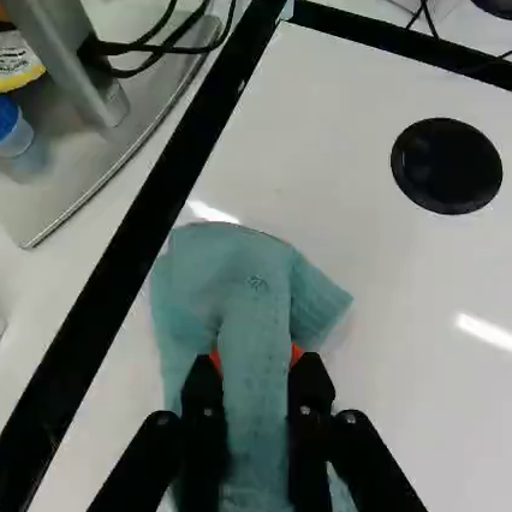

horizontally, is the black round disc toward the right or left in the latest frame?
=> right
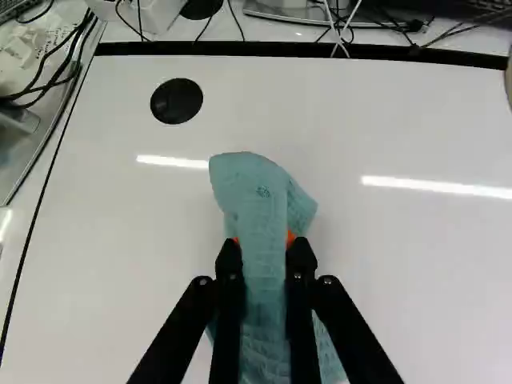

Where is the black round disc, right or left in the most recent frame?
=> left
